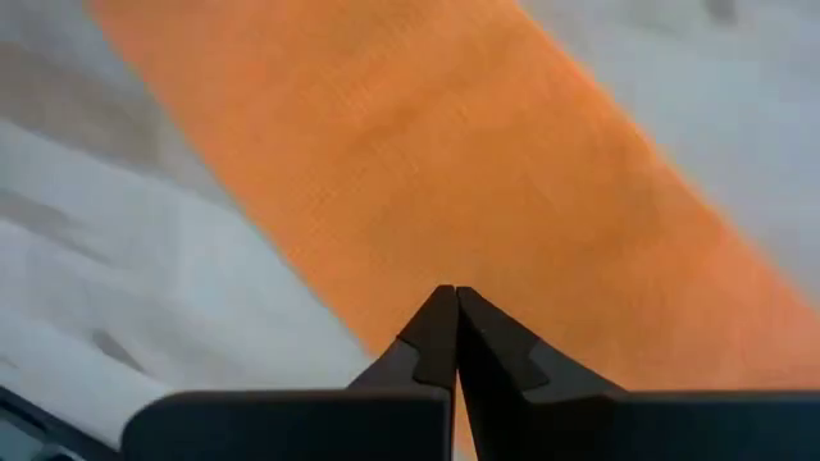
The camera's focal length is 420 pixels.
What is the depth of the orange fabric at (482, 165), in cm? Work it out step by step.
Real size ≈ 9.9 cm
Opposite edges: (334, 309), (580, 72)
Size in pixels = √((580 − 334)² + (309 − 72)²) = 342 px
Distance = focal length × real size ÷ size in pixels = 420 × 9.9 ÷ 342 = 12.2 cm
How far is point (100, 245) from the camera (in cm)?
16.5
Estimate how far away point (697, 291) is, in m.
0.103
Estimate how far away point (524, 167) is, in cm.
10.7
